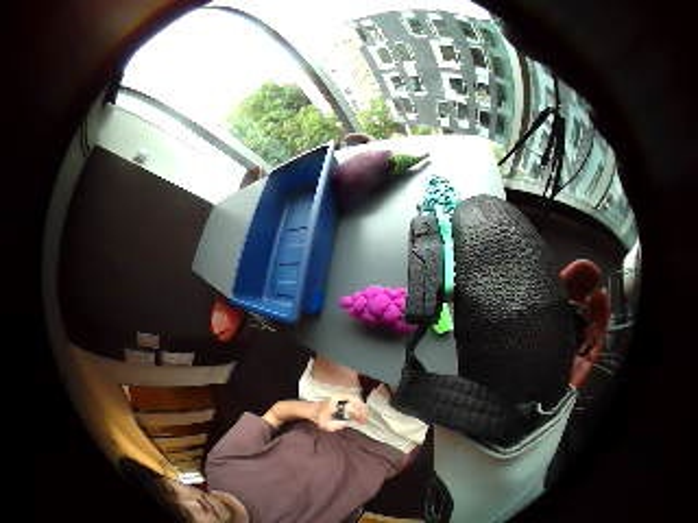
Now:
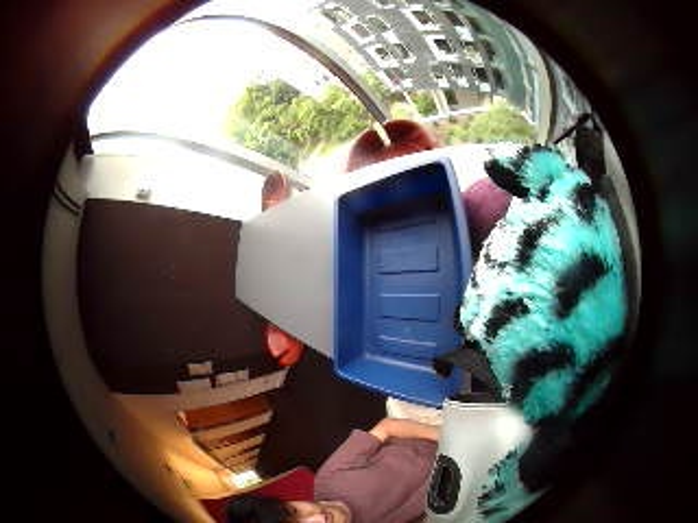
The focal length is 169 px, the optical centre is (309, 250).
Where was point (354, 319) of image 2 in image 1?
[262, 263]
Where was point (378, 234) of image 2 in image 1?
[298, 204]
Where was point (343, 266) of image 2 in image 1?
[262, 219]
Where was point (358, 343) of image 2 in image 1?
[260, 287]
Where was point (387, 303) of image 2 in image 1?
[290, 255]
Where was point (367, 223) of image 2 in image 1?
[294, 197]
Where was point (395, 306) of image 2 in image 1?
[296, 256]
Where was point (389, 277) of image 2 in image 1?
[296, 235]
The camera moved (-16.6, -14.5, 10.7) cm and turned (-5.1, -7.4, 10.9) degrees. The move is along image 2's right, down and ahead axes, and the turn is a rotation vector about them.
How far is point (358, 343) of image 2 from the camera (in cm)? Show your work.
Match in image 1: (260, 287)
Lens distortion: too large to triangulate
Estimated depth ≈ 35.9 cm
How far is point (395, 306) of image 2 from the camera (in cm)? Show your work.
Match in image 1: (296, 256)
Lens distortion: too large to triangulate
Estimated depth ≈ 33.4 cm
